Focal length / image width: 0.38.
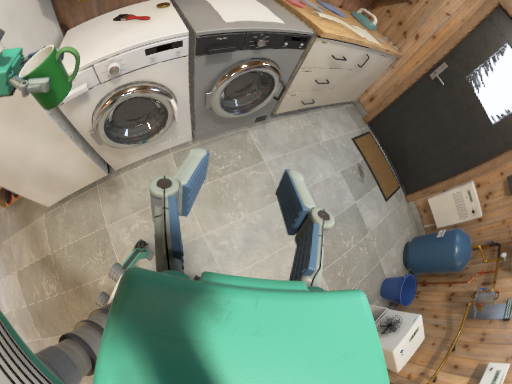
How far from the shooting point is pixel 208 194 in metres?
1.230

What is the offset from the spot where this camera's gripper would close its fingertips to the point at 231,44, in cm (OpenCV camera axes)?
(-9.6, -61.5, 52.5)

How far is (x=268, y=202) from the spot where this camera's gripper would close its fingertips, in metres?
1.194

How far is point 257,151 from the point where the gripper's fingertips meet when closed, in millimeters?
1314

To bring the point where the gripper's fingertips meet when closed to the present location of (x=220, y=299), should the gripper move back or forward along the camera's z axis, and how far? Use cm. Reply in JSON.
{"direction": "back", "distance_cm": 8.8}

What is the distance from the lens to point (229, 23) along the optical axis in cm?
58.2

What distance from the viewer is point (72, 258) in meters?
0.852

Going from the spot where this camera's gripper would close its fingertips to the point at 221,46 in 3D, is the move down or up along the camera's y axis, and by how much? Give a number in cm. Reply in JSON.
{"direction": "up", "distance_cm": 59.0}

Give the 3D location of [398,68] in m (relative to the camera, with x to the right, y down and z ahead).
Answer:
(1.342, -1.163, 1.217)

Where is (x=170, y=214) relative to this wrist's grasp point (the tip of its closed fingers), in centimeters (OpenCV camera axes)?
(-2.7, 1.6, -5.4)

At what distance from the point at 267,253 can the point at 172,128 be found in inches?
38.65

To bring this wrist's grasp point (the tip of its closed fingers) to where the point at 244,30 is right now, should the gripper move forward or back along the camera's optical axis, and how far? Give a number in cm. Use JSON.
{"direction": "forward", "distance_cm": 47.6}

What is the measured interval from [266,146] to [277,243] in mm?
712

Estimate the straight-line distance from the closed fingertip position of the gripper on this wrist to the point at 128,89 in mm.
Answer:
807

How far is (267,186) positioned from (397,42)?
1.839 m

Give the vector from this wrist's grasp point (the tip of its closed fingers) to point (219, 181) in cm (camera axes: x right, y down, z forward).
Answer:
(-23.5, -6.2, 114.7)

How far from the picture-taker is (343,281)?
4.195ft

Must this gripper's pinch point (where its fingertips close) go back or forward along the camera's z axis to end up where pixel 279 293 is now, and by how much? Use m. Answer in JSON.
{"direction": "back", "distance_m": 0.082}

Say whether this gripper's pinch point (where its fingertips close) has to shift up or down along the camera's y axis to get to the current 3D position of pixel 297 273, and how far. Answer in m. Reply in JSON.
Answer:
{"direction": "down", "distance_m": 0.043}

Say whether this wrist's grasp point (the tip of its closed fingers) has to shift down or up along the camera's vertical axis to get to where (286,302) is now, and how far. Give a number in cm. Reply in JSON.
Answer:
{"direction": "down", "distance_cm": 3.4}
